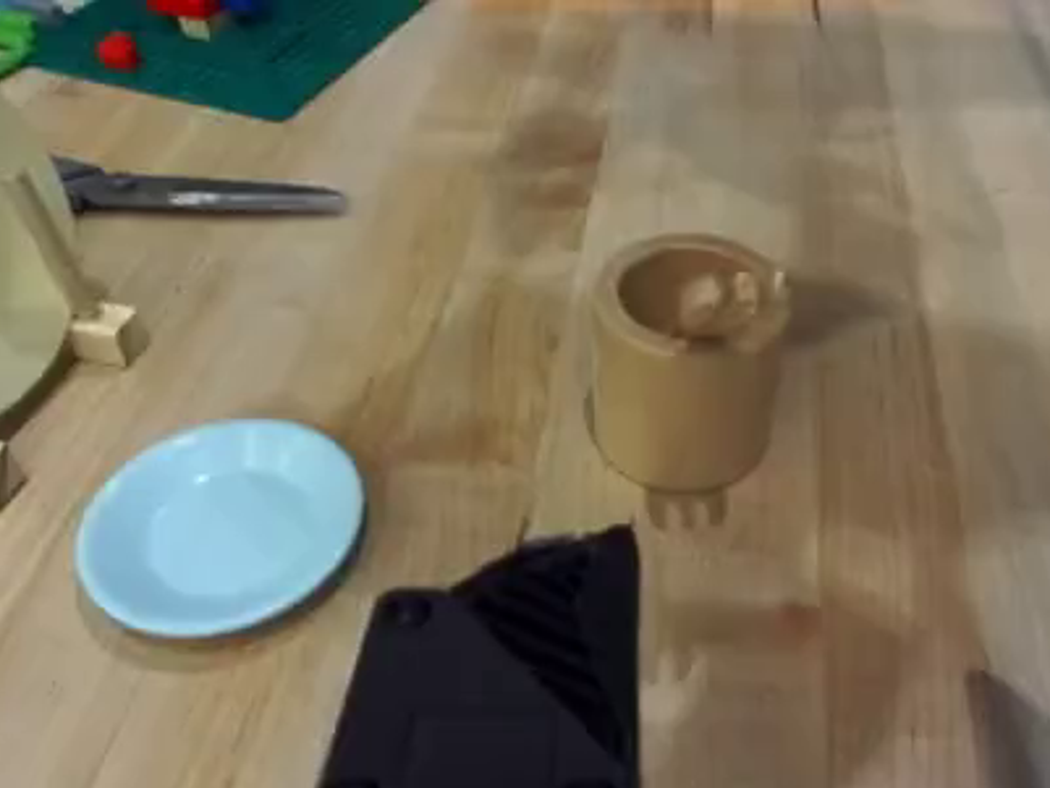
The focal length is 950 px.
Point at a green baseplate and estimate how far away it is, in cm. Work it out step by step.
Position in the image: (250, 74)
Opposite edges: (32, 60), (357, 60)
Size in the image = 357 - 32 = 325 px
Actual size ~ 15.6 cm
Depth = focal length * actual size / size in the image = 950 * 15.6 / 325 = 45.6 cm
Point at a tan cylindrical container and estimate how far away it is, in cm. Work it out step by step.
Position in the image: (687, 299)
Opposite edges: (689, 236), (689, 490)
Size in the image = 490 - 236 = 254 px
Actual size ~ 7.8 cm
Depth = focal length * actual size / size in the image = 950 * 7.8 / 254 = 29.2 cm
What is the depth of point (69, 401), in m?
0.319
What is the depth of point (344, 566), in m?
0.278
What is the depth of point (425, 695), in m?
0.149
